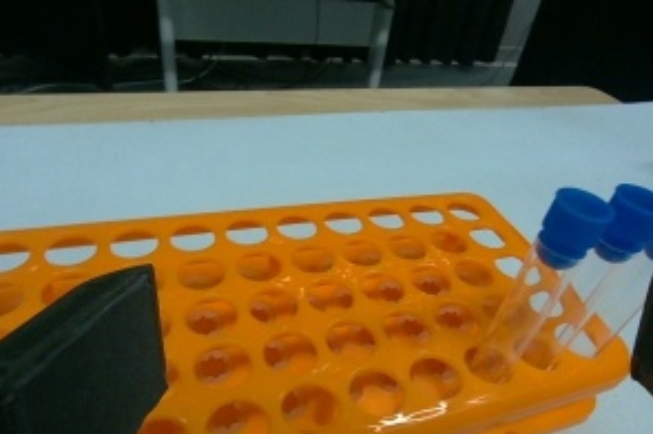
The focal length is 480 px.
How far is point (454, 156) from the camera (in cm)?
40.1
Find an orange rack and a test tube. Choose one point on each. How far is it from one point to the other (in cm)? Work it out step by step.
Orange rack: pixel (330, 300), depth ≈ 19.1 cm
Test tube: pixel (578, 215), depth ≈ 12.6 cm
Offset across the image ≈ 7.3 cm
Depth offset = 19.1 - 12.6 = 6.5 cm
Total distance = sqrt(offset across the image^2 + depth offset^2) = sqrt(7.3^2 + 6.5^2) = 9.8 cm
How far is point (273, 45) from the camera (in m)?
2.08
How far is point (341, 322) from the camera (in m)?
0.18
